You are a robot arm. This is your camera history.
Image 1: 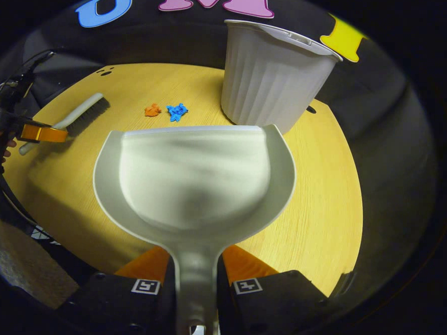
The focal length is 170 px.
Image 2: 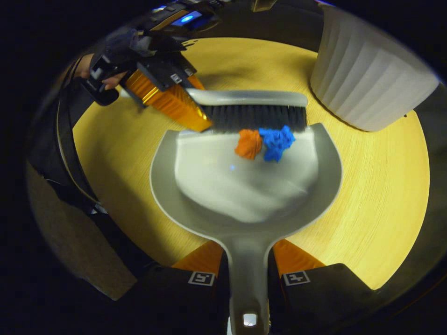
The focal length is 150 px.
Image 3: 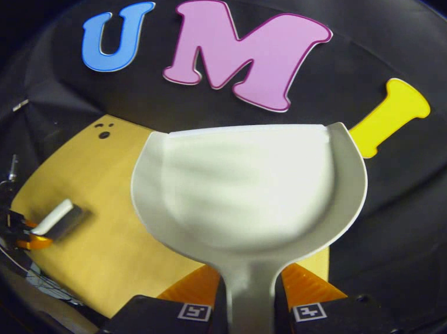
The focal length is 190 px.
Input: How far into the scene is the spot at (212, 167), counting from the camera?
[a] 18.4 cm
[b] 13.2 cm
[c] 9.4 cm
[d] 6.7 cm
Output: a
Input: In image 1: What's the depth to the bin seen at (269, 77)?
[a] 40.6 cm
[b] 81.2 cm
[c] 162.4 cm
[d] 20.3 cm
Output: d
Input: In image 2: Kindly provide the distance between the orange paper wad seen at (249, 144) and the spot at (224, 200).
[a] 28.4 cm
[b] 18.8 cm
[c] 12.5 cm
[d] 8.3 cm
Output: d
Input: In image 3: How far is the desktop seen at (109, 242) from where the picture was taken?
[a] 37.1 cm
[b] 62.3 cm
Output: a
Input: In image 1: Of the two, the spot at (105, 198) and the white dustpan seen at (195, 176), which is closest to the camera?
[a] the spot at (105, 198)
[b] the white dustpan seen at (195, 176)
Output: a
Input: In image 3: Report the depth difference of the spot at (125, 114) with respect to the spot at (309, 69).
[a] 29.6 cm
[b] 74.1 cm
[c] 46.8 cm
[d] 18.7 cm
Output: a
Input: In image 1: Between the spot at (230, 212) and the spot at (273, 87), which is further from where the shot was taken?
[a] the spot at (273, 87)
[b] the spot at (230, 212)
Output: a
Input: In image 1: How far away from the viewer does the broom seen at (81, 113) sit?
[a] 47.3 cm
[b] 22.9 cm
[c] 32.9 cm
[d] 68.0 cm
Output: b
